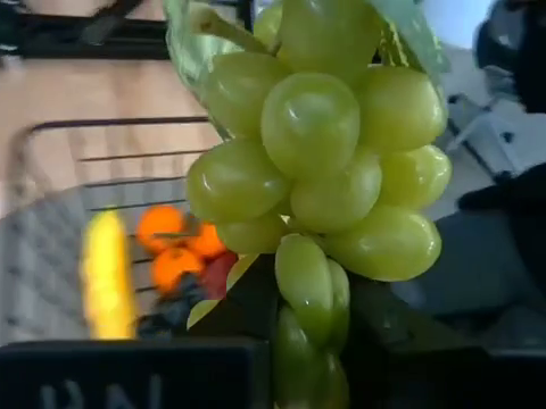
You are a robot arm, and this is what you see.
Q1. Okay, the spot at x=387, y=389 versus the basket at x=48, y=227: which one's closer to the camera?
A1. the spot at x=387, y=389

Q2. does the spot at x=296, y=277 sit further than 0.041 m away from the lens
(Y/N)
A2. Y

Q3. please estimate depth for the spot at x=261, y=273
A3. I'd estimate 8.8 cm.

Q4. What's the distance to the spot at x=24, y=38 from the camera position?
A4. Around 41.2 cm.

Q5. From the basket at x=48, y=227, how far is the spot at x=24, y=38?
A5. approx 24.9 cm

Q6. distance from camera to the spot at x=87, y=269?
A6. The camera is 27.8 cm from the spot at x=87, y=269.

